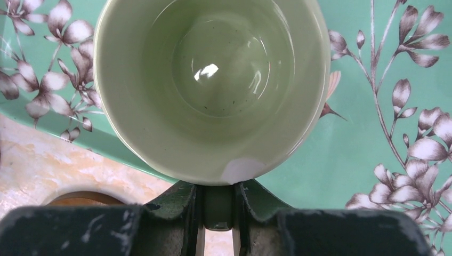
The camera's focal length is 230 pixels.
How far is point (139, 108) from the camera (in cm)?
10.5
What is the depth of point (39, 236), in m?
0.031
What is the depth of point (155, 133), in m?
0.106
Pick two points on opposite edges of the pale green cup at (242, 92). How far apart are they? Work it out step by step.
Actual size ≈ 9.1 cm
Opposite edges: (99, 92), (325, 92)
Size in the image = 325 − 99 = 226 px
